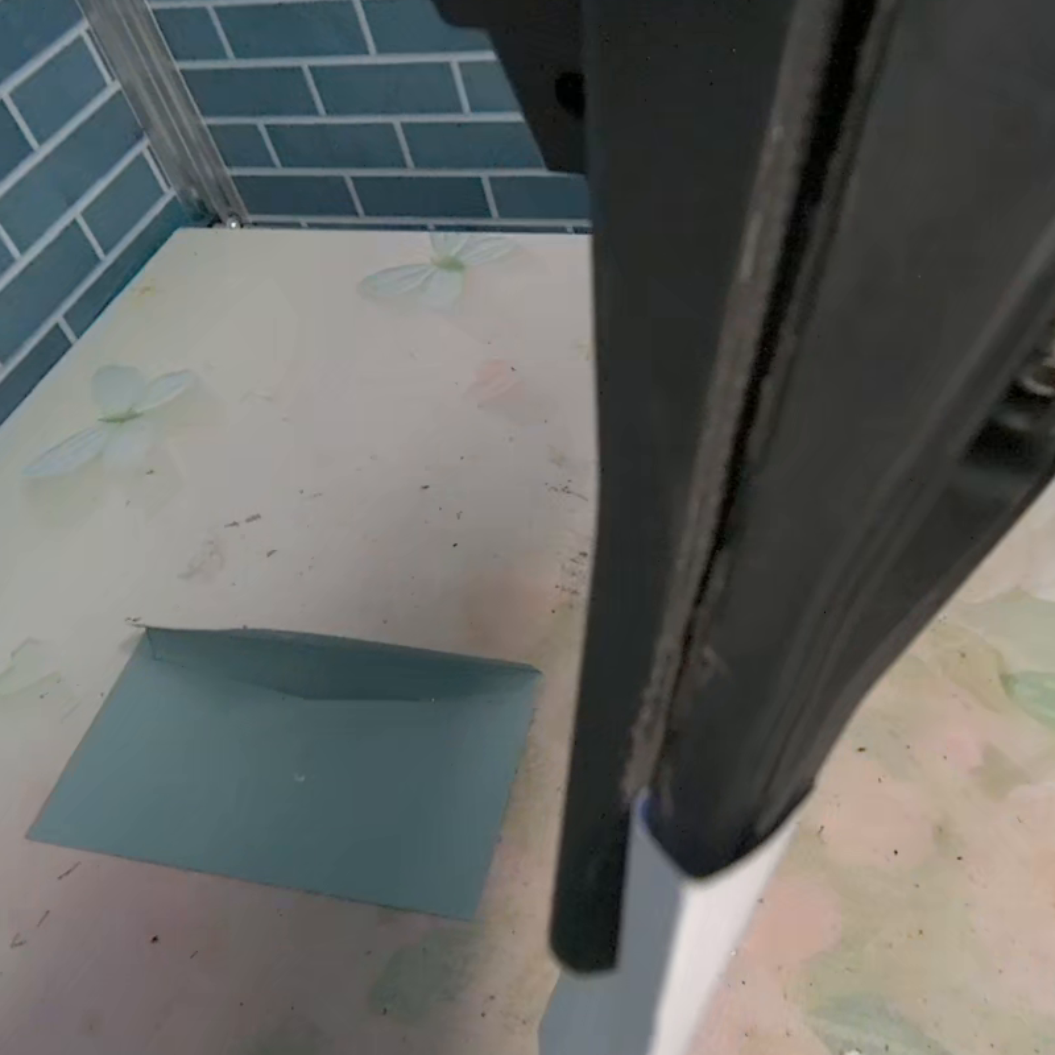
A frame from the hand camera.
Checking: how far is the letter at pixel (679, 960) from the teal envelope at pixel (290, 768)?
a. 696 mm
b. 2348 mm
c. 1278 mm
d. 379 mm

d. 379 mm

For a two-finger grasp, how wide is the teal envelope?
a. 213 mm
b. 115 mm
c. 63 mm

b. 115 mm

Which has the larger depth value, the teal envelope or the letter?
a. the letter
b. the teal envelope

b. the teal envelope

